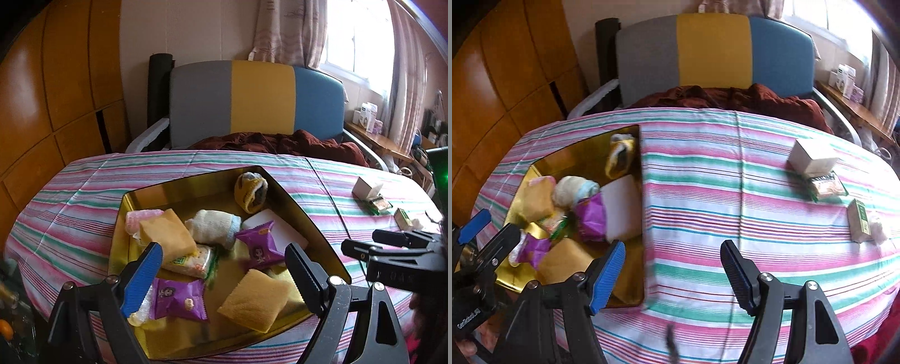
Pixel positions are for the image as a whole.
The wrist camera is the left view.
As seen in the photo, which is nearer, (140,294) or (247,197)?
(140,294)

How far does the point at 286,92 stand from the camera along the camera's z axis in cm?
82.9

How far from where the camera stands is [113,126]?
101.2 centimetres

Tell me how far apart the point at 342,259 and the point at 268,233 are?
0.150 m

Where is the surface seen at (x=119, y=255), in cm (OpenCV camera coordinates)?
(-15.1, 8.7, 20.7)

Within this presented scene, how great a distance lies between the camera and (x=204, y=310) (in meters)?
0.163

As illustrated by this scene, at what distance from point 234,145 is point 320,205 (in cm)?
46.3

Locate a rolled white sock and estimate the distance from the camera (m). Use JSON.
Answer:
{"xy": [215, 227], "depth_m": 0.239}

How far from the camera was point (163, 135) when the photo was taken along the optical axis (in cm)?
101.7

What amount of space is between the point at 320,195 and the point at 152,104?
3.675 ft

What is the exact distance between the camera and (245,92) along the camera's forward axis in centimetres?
85.5

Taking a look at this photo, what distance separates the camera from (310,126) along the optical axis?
0.895 meters

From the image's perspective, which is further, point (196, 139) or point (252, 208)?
point (196, 139)

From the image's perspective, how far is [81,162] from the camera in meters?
0.539

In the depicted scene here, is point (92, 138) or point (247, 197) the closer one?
point (247, 197)

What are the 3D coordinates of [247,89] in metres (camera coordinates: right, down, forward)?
(0.140, -0.614, 0.846)

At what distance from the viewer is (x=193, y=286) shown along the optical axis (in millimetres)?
182

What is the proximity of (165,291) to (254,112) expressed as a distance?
0.974 meters

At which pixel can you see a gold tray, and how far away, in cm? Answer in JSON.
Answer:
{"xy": [308, 224], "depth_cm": 22.8}

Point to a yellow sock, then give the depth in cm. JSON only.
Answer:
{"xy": [251, 191], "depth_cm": 28.8}
